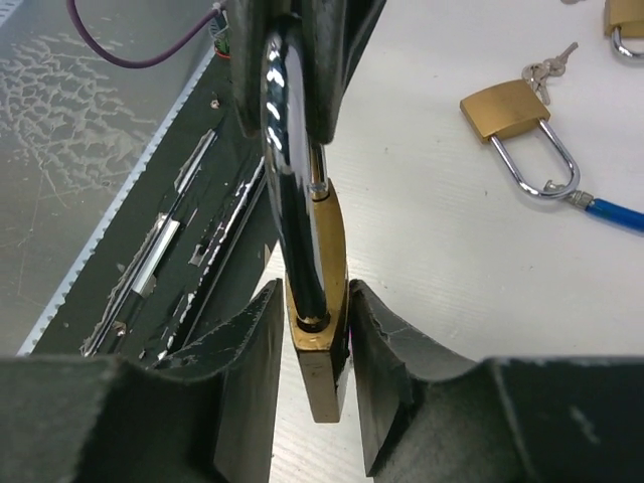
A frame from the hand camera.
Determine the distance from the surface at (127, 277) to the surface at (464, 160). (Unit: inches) 11.9 inches
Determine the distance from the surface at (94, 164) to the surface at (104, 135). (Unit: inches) 1.5 inches
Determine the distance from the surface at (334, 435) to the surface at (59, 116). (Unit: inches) 17.3 inches
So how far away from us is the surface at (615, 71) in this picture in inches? 13.1 inches
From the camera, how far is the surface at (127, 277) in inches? 13.1 inches
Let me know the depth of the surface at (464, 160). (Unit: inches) 12.8 inches
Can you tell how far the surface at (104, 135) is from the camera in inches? 16.1 inches
